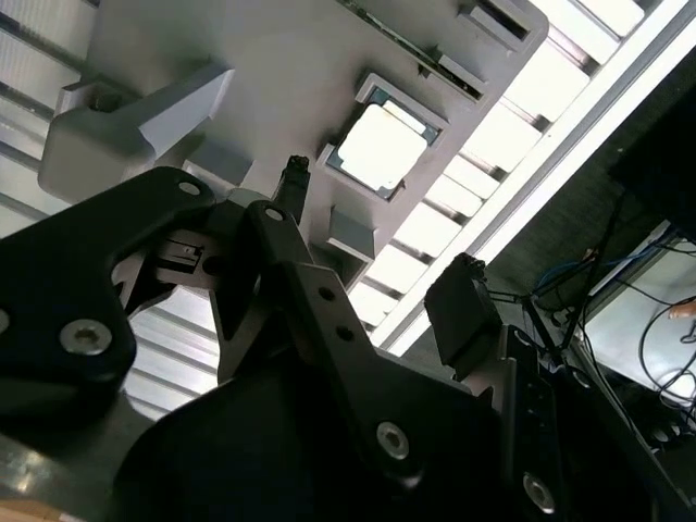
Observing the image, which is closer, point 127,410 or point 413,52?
point 127,410

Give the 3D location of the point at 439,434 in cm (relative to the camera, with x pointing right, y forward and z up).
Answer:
(1.6, 7.4, -3.0)

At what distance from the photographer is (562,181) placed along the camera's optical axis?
0.289 m

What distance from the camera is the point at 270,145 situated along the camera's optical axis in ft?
0.892

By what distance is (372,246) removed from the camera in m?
0.285

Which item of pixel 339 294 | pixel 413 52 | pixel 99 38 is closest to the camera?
pixel 339 294

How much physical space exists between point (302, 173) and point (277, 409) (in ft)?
0.300

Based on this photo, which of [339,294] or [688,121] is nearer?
[339,294]

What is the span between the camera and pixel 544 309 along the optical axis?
1321mm

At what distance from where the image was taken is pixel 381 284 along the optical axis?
34.0 cm

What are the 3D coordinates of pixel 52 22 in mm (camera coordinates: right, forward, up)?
(-167, 243, 135)

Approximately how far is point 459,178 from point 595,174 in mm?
1074

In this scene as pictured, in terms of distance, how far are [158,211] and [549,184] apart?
0.884 feet

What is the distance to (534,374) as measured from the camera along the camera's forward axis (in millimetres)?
97

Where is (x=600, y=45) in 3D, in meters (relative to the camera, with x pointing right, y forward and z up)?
(0.145, 0.244, 0.122)

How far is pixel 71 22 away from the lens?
0.243 metres

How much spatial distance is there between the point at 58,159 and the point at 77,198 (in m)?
0.013

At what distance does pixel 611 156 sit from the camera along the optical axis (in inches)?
44.57

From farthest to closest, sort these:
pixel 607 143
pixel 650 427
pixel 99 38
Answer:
1. pixel 650 427
2. pixel 607 143
3. pixel 99 38

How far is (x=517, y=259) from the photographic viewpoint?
1.327 metres

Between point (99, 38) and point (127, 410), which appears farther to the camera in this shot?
point (99, 38)

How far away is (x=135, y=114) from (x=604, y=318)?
1.401m

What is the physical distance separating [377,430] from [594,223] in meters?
1.388
